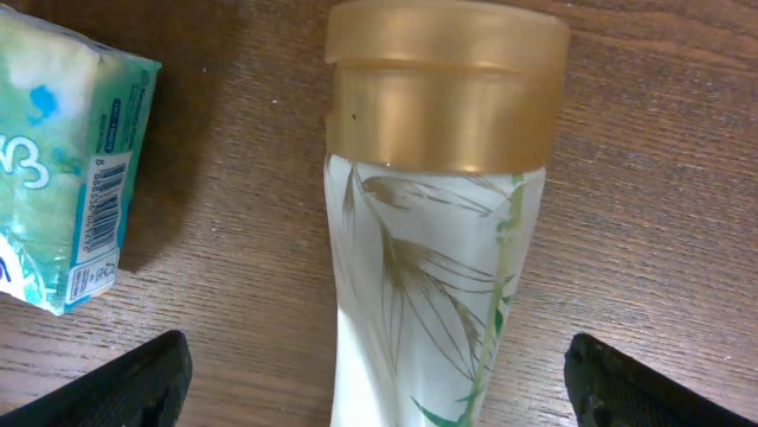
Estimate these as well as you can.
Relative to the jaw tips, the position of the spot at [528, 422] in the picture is lower.
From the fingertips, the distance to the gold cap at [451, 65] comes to 6.9 centimetres.
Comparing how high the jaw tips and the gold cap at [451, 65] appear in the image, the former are lower.
